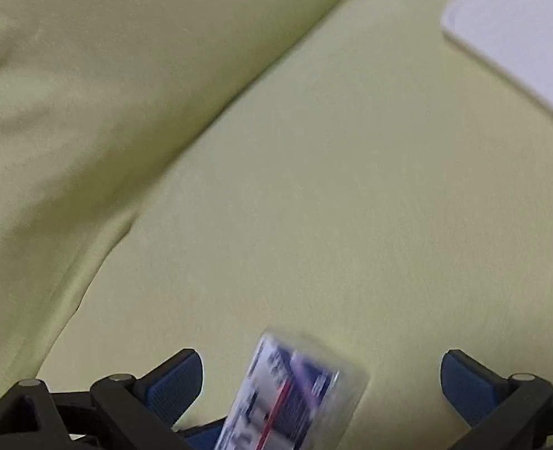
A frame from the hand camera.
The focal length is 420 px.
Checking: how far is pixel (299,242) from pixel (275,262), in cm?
Measured point to point, pixel (299,242) and pixel (275,262) are 2.3 cm apart.
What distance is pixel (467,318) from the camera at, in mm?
Pixel (467,318) is at a depth of 170 mm.
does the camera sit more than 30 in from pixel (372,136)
no
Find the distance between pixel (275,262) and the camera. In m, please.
The camera sees pixel (275,262) at a depth of 0.287 m.
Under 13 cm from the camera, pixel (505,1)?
no
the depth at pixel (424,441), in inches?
Measured from the camera, pixel (424,441) is 6.0 in away.
